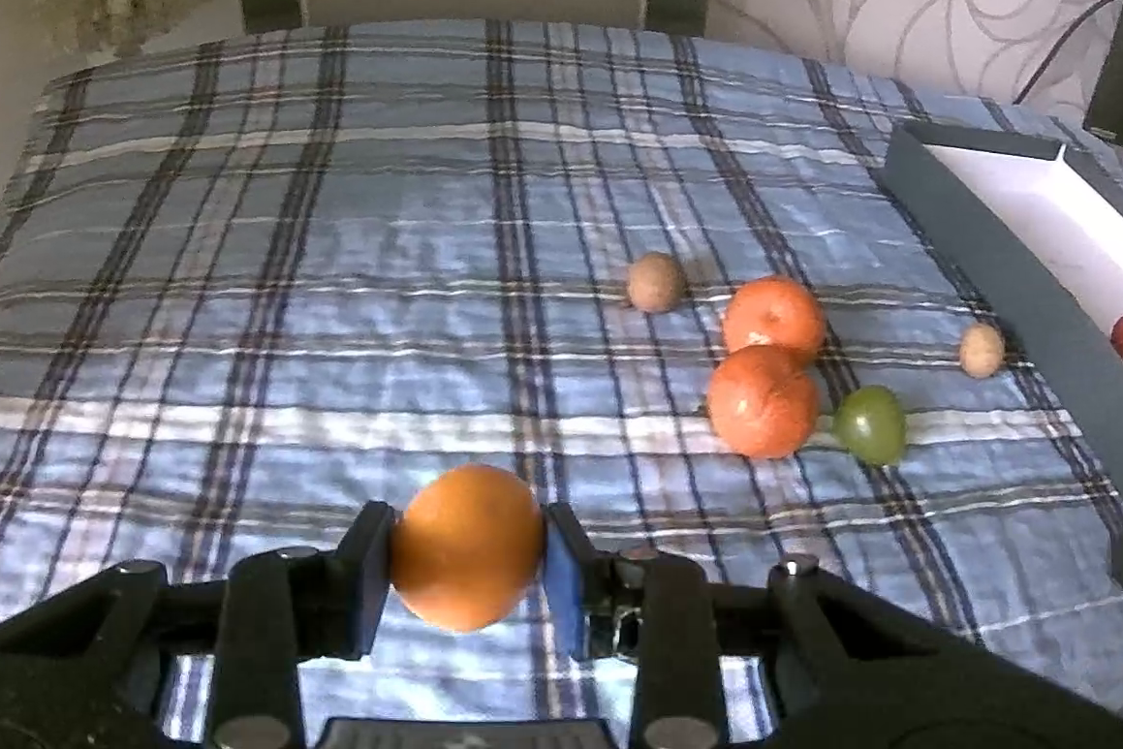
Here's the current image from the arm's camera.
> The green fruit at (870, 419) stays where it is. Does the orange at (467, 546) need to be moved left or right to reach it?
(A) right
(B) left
A
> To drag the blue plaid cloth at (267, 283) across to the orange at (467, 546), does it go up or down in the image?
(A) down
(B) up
A
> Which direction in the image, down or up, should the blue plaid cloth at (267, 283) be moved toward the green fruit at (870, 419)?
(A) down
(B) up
A
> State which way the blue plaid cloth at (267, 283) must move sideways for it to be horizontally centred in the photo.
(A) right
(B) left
A
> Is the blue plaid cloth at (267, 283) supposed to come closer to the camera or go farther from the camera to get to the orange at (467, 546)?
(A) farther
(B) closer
B
